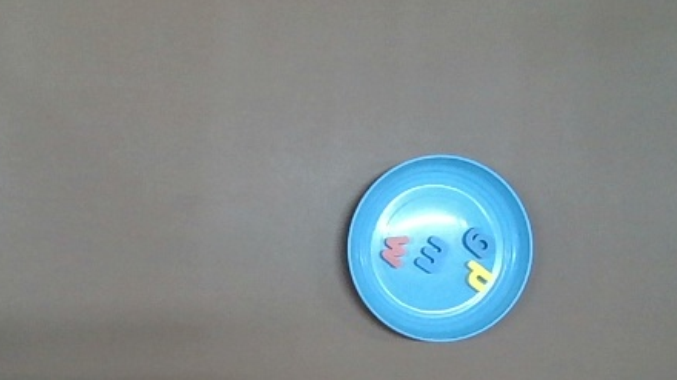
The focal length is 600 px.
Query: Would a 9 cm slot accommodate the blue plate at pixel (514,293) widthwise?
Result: No.
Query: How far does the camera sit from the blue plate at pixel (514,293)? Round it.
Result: ~63 cm.
